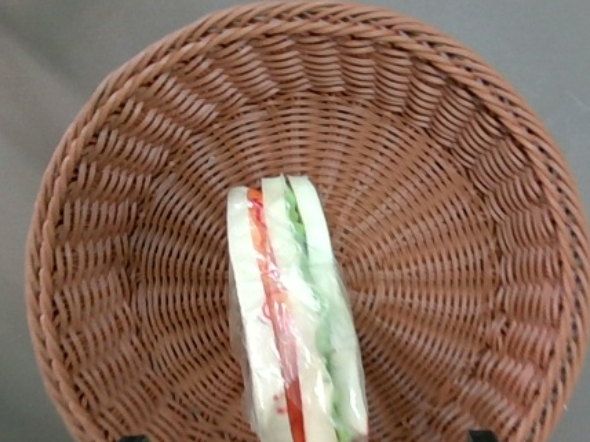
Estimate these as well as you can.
Q1. How much more remote from the camera is the basket at [479, 182] than the sandwich at [295, 322]?
A1. Approximately 0.065 m

Q2. What depth does the camera see the spot at [357, 51] at?
A2. Approximately 0.274 m

Q3. What's the camera's distance to the spot at [370, 172]?
A3. Approximately 0.306 m

Q4. I need the actual distance from the sandwich at [295, 322] to the spot at [357, 51], not the on-screen one.
A4. Approximately 0.140 m

Q5. Figure out whether the spot at [173, 373] or the spot at [589, 317] is nearer the camera.
A5. The spot at [589, 317]

Q6. From where this photo was taken, how far away is the spot at [199, 298]?
A6. Approximately 0.322 m

Q7. what is distance of the spot at [123, 296] to the camera
A7. Approximately 0.327 m

Q8. How distant is the spot at [589, 317] from the basket at [479, 182]?
A8. Approximately 0.095 m

